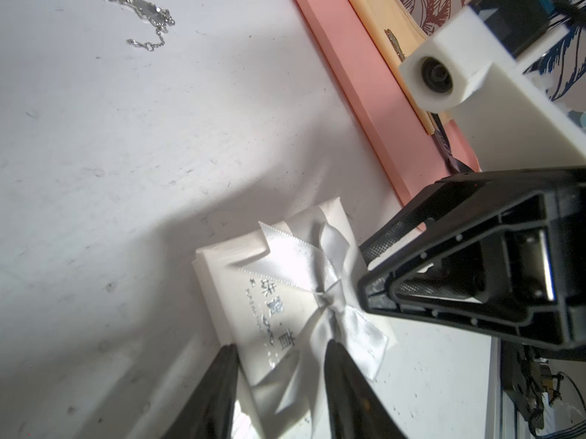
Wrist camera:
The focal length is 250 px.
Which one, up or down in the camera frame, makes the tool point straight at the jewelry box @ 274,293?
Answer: Up, in its own frame.
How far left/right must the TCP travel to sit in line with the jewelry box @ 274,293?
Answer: From here, 0.3 centimeters left.
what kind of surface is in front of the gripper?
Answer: a scuffed white tabletop
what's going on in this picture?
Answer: a black gripper is at a small white gift box with a white ribbon bow on a white surface, with a silver chain and a pink-edged object further back.
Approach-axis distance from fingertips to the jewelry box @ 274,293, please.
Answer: Looks like 1.4 centimeters.
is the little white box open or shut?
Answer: shut, with a ribbon tied around it
